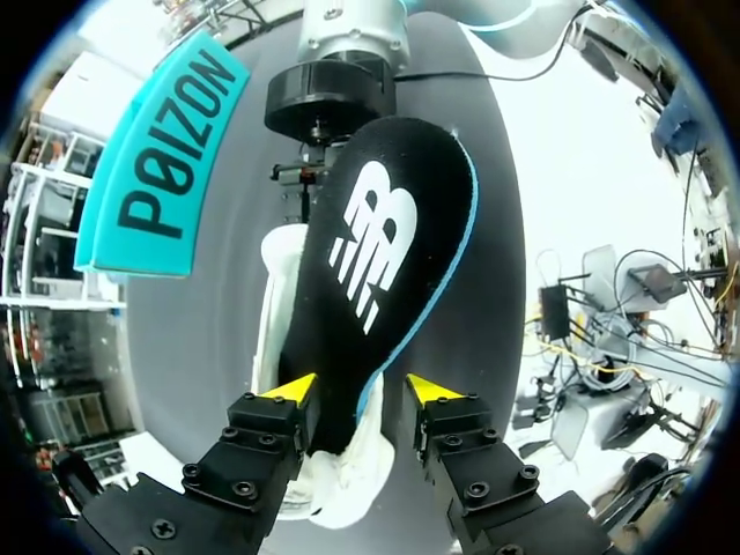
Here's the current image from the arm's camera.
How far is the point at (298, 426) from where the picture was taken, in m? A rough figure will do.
approximately 0.08 meters
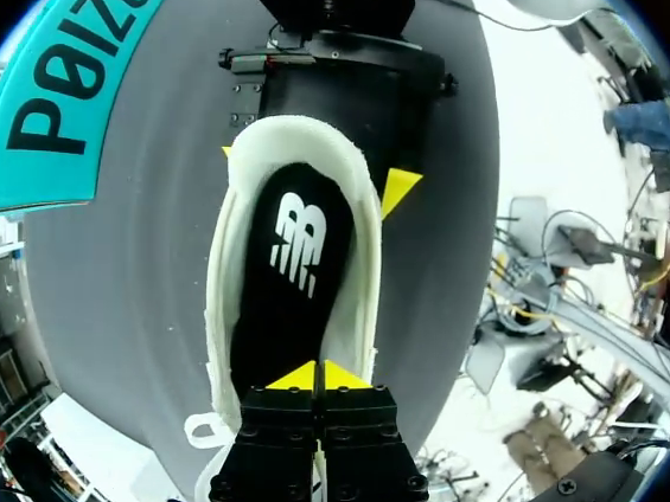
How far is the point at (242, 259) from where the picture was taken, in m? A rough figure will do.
approximately 0.13 meters
